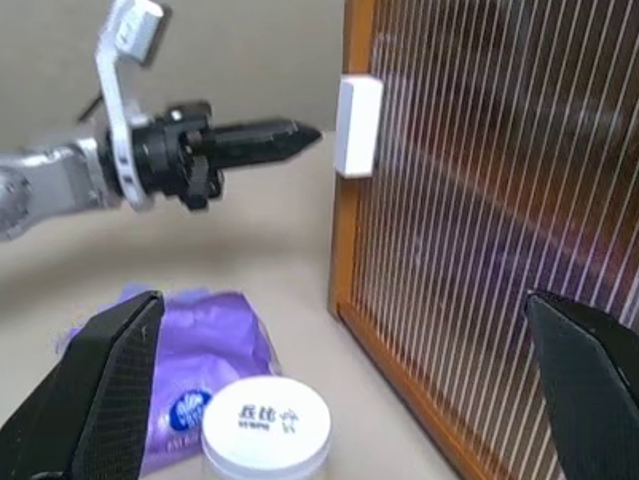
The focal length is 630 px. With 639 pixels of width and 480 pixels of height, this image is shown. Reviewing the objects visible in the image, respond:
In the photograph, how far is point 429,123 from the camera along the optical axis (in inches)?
13.02

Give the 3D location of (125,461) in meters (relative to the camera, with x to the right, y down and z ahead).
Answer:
(-0.026, 0.030, 0.082)

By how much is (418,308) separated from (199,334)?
0.126 meters

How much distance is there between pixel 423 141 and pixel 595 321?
253 millimetres

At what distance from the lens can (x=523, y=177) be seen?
0.276 m

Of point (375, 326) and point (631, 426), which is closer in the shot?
point (631, 426)

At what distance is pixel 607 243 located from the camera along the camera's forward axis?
0.774 ft

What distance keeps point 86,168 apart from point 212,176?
81mm

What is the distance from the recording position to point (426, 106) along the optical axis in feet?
1.083

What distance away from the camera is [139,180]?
1.306 feet

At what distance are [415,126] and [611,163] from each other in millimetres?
129

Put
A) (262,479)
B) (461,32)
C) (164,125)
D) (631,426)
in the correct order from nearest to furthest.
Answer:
(631,426) < (262,479) < (461,32) < (164,125)

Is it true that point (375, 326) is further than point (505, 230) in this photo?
Yes

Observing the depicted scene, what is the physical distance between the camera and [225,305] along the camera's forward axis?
34.8cm

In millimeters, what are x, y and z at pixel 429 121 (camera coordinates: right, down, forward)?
(57, -61, 331)

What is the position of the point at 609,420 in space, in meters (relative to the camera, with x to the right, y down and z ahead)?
(0.037, 0.023, 0.080)

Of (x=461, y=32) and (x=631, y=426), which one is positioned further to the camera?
(x=461, y=32)

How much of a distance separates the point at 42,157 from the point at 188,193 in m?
0.094

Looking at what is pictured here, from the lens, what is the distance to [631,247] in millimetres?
226

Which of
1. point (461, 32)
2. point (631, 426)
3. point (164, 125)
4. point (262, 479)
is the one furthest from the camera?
point (164, 125)

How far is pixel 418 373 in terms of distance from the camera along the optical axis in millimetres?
372

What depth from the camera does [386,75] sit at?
0.361 m

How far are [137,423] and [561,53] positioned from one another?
224 millimetres
